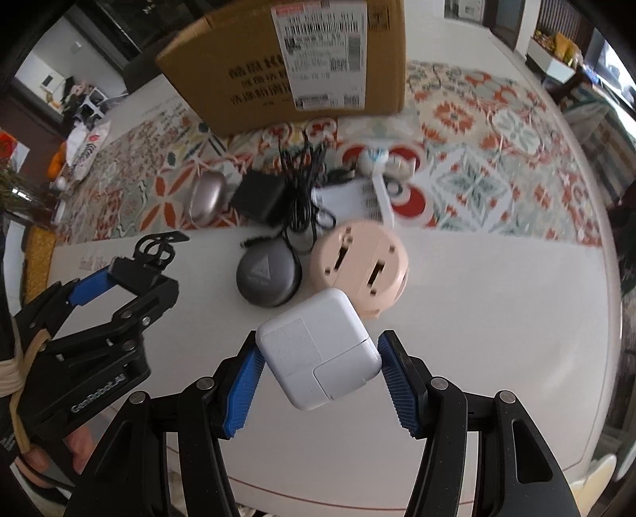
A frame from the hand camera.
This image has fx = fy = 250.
Checking the grey case @ (268, 275) against the surface at (165, 222), the farther from the camera turns out to be the surface at (165, 222).
Checking the surface at (457, 224) against the surface at (119, 325), the farther from the camera turns out to be the surface at (457, 224).
The z-distance from the camera to the surface at (287, 80) is seven inches.
Measured from the camera, the surface at (349, 185) is eight inches away.
